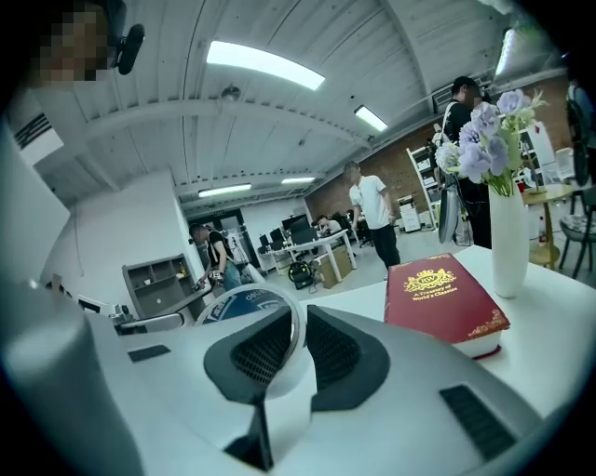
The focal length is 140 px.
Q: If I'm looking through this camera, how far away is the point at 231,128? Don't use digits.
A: One hundred seventy-five centimetres
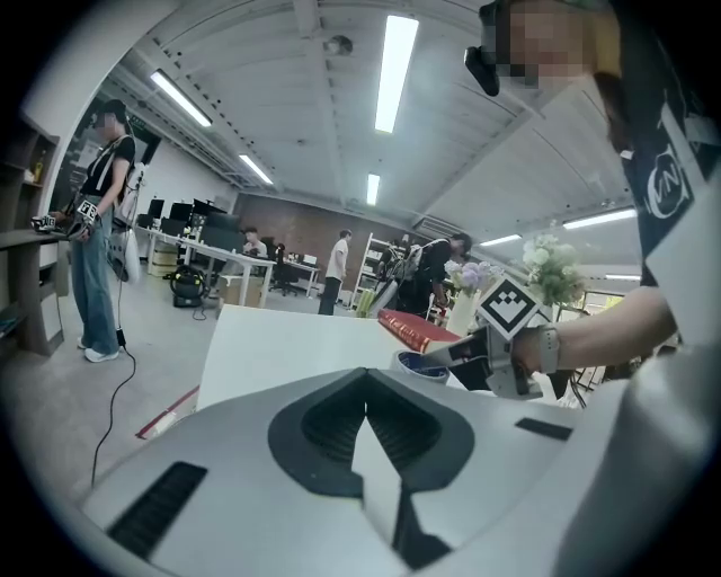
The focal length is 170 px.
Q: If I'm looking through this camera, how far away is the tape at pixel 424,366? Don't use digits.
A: Twenty-five centimetres
